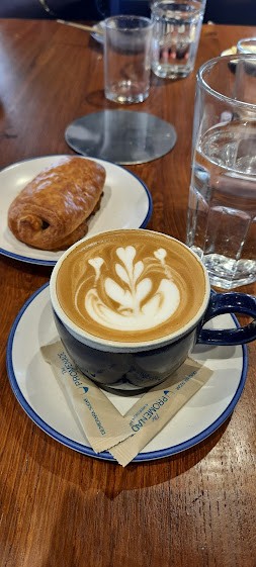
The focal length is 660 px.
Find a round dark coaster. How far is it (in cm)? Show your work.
Pixel: (120, 136)
Endpoints: (65, 133), (176, 138)
Size in the image = sqrt((176 - 65)^2 + (138 - 133)^2) = 111 px
Real size ≈ 11.3 cm
Depth = focal length * real size / size in the image = 660 * 11.3 / 111 = 67.2 cm
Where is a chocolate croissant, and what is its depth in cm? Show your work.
Pixel: (58, 204)
Endpoints: (19, 240), (98, 164)
Size in the image = sqrt((98 - 19)^2 + (240 - 164)^2) = 110 px
Real size ≈ 8.6 cm
Depth = focal length * real size / size in the image = 660 * 8.6 / 110 = 51.6 cm
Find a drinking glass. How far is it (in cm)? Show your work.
Pixel: (128, 59)
Endpoints: (124, 103), (128, 15)
Size in the image = sqrt((128 - 124)^2 + (103 - 15)^2) = 88 px
Real size ≈ 9.9 cm
Depth = focal length * real size / size in the image = 660 * 9.9 / 88 = 74.2 cm
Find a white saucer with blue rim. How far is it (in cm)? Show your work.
Pixel: (60, 411)
Endpoints: (7, 369), (234, 407)
Size in the image = sqrt((234 - 7)^2 + (407 - 369)^2) = 230 px
Real size ≈ 13.8 cm
Depth = focal length * real size / size in the image = 660 * 13.8 / 230 = 39.6 cm
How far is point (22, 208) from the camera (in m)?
0.514
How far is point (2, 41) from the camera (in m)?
0.869
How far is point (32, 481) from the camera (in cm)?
37.6
